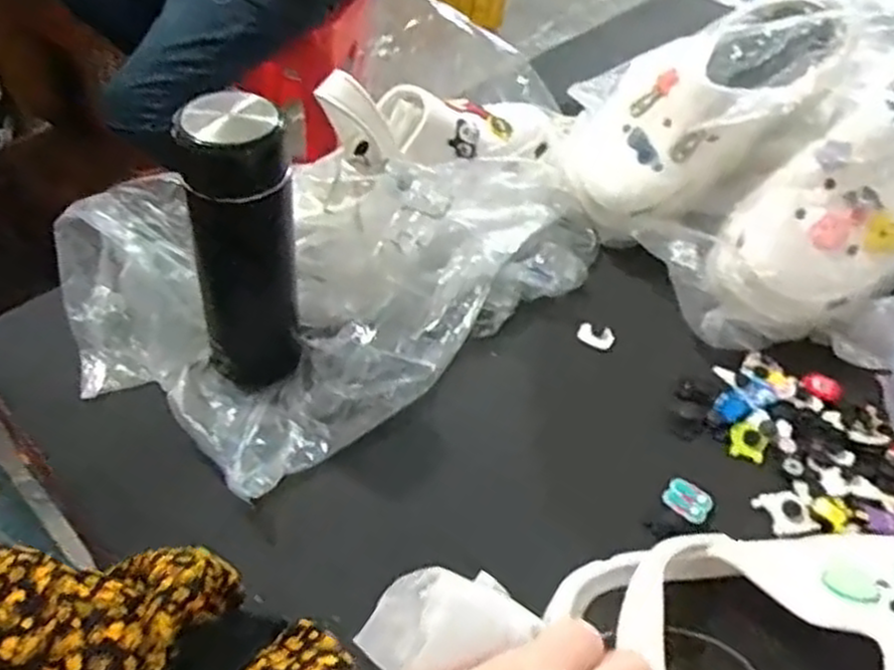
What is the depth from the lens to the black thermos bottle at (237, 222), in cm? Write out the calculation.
Edge pixels: (224, 90), (271, 385)
Actual size parallel to the image plane ≈ 19.1 cm
Size in pixels = √((271 − 224)² + (385 − 90)²) = 299 px
Focal length ≈ 760 px
Depth = focal length × actual size ÷ size in pixels = 760 × 19.1 ÷ 299 = 48.5 cm
